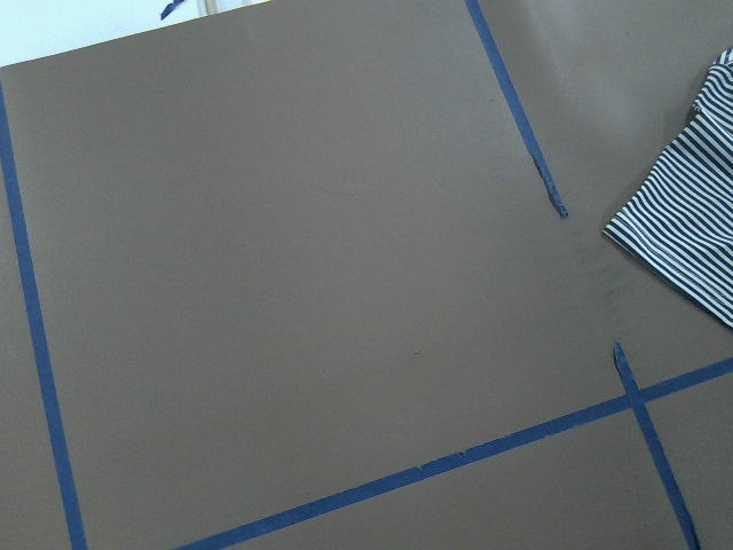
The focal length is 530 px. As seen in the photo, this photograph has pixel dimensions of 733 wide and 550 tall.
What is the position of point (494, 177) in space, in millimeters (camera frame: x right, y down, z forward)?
(102, -81, 427)

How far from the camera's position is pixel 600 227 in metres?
0.42

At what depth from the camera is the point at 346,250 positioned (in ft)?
1.35

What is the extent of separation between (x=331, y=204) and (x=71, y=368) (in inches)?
8.87

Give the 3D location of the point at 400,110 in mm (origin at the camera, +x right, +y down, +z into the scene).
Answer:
(27, -138, 438)

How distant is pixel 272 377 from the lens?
0.39 metres

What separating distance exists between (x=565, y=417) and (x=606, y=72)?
289 mm

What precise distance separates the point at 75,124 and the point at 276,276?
0.21 meters

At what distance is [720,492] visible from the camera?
378 mm

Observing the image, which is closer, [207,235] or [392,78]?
[207,235]

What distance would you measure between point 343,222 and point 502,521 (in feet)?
0.80

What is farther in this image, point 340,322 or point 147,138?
point 147,138

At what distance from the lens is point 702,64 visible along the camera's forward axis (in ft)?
1.50

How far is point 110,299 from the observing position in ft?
1.30

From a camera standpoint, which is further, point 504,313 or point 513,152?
point 513,152

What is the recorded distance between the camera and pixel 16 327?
390mm

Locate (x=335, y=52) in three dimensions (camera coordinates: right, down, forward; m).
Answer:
(-0.027, -0.190, 0.448)

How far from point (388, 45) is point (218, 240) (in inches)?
8.59

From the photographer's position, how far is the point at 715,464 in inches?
15.07

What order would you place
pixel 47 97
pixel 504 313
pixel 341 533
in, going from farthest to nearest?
pixel 47 97
pixel 504 313
pixel 341 533

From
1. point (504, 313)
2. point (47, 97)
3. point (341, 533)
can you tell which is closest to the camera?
point (341, 533)

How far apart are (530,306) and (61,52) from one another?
43.4cm

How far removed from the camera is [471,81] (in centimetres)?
44.6
